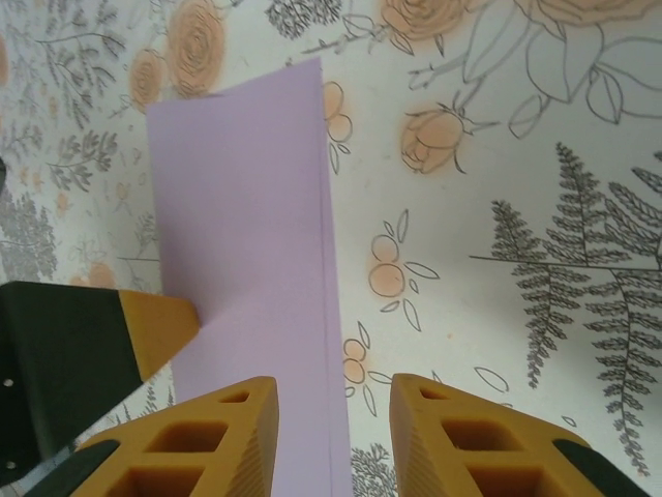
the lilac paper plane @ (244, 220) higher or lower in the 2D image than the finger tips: higher
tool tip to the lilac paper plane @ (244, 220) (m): 0.093
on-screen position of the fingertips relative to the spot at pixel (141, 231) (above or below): below
